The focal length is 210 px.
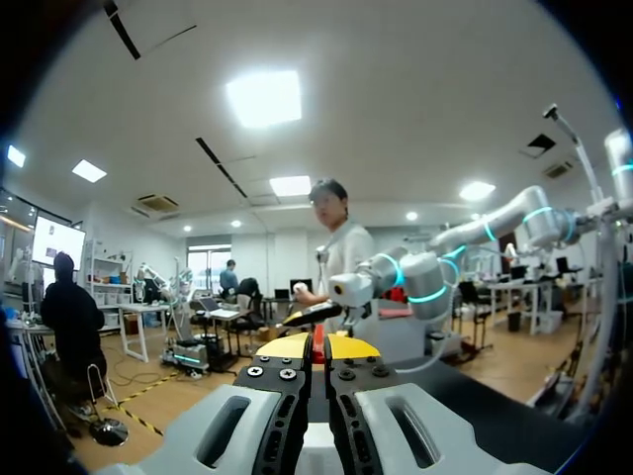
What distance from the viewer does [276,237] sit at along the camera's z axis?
5.165m

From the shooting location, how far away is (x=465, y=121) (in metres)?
1.668

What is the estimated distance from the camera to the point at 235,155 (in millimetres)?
2277

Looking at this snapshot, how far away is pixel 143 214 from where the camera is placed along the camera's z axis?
3.227 meters

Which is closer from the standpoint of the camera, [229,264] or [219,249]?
[229,264]

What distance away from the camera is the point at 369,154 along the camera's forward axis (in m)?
2.521

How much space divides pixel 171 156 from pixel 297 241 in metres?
3.562

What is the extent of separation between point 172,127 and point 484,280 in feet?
20.617

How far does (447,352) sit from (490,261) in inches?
155.76

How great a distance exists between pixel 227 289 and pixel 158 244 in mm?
2478

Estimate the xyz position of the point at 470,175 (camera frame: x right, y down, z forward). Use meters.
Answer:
(2.650, -1.226, 2.892)

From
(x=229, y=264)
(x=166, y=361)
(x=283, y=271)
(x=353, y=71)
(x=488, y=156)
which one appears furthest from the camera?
(x=283, y=271)

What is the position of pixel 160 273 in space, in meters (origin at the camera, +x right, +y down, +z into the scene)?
(-4.172, 0.755, 4.252)

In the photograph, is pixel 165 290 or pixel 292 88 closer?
pixel 292 88

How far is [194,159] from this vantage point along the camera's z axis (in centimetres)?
215.9

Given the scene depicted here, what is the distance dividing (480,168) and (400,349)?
314.0 centimetres

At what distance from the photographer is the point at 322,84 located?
140.9 centimetres

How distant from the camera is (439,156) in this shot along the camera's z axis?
246.8 cm

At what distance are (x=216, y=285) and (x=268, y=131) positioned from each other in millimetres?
4493

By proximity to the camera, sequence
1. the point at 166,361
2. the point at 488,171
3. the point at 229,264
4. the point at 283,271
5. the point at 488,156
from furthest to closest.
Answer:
the point at 283,271
the point at 229,264
the point at 488,171
the point at 488,156
the point at 166,361

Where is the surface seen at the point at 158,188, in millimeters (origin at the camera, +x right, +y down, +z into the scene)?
(-2646, -914, 2572)

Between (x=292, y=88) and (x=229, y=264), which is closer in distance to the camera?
(x=292, y=88)

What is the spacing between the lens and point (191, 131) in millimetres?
1661
